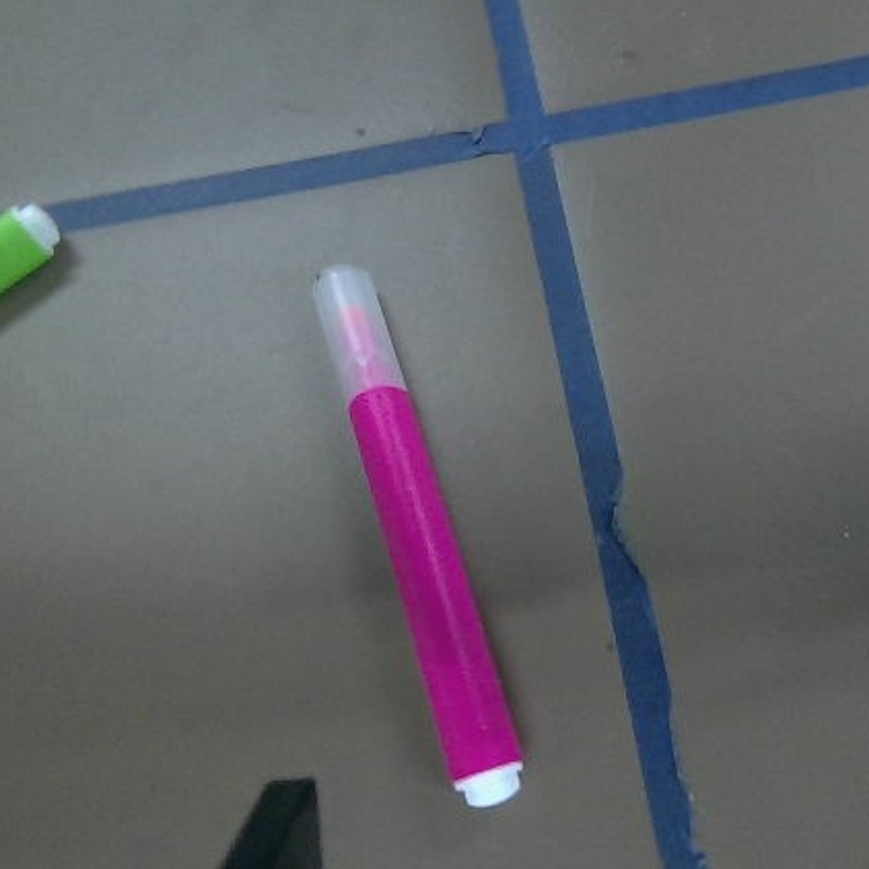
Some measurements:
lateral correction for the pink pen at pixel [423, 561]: left
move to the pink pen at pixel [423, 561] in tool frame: 1.3 inches to the left, 1.1 inches up, 2.1 inches forward
